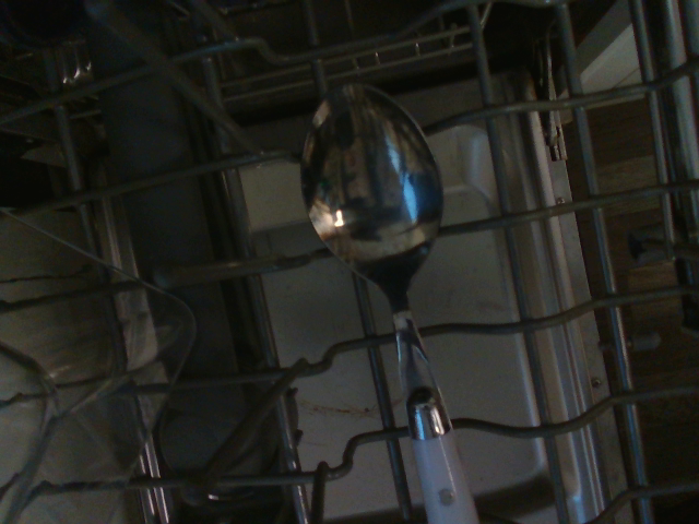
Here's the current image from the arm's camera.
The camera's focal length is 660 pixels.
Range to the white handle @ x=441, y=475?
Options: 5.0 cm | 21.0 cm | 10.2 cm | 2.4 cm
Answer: 21.0 cm
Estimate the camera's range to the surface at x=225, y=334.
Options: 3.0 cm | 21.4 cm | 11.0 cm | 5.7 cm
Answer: 21.4 cm
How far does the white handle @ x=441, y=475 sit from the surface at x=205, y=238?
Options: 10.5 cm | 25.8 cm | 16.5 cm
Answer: 10.5 cm
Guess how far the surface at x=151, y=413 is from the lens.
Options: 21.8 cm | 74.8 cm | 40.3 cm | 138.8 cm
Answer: 21.8 cm
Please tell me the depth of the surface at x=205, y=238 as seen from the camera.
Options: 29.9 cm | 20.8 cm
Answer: 20.8 cm
